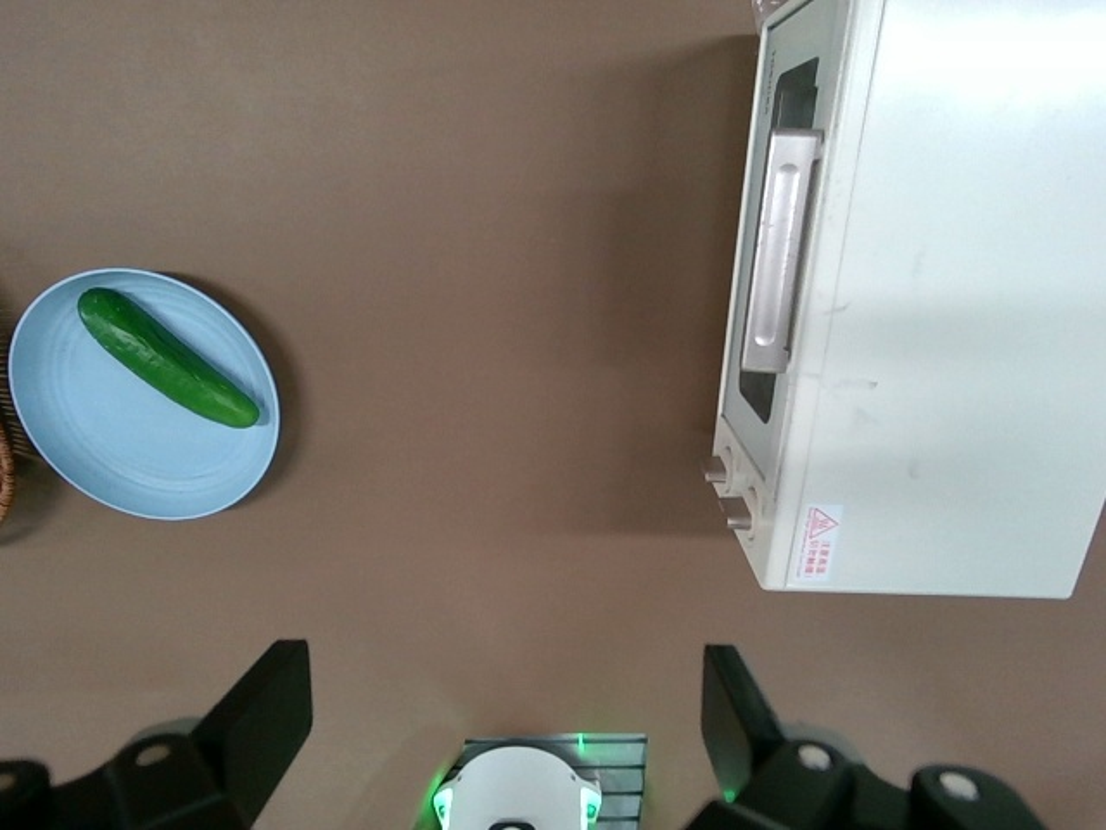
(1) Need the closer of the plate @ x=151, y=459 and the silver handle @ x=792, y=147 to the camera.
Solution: The silver handle.
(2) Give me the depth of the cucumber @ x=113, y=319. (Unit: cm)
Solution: 53.0 cm.
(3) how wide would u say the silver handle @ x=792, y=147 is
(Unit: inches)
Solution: 0.9 in.
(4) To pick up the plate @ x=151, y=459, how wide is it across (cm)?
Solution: 22.7 cm.
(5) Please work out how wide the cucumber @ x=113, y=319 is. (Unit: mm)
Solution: 42 mm.
